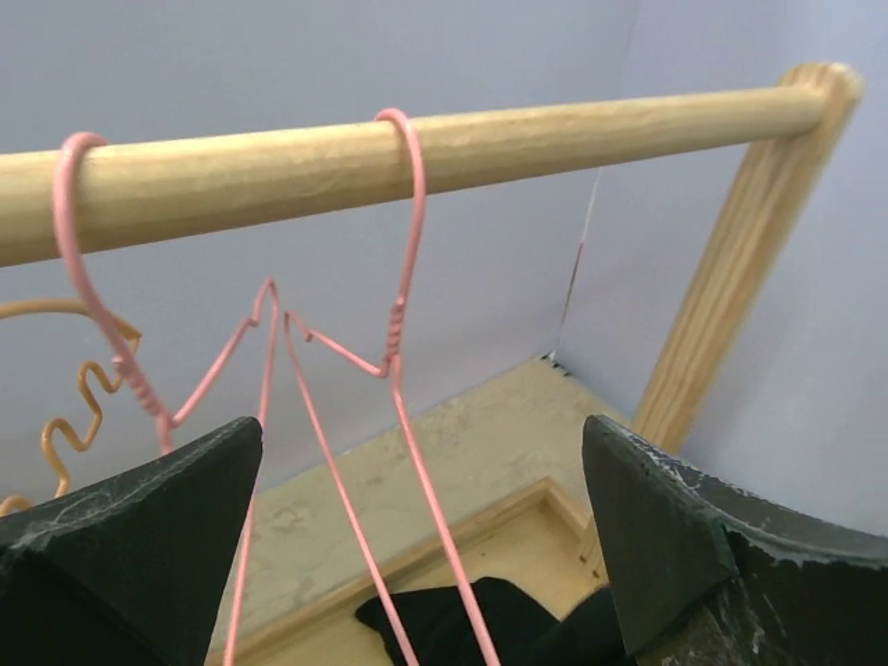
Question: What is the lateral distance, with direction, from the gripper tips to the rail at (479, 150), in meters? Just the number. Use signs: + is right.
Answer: 0.019

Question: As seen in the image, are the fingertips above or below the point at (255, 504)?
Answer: above

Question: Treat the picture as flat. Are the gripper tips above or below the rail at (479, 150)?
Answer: below

